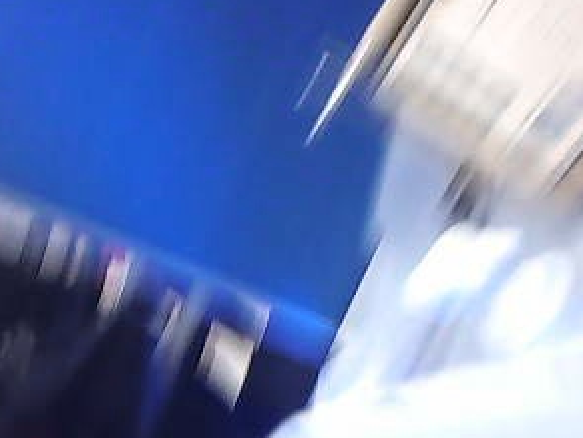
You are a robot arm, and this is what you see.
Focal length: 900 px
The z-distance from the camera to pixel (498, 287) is 55.2cm.
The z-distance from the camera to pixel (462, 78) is 48.8cm.
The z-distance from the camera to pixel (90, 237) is 66.1cm.
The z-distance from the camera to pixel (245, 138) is 67.3cm.
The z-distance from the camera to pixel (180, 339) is 105.4cm.
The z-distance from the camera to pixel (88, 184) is 65.3cm.
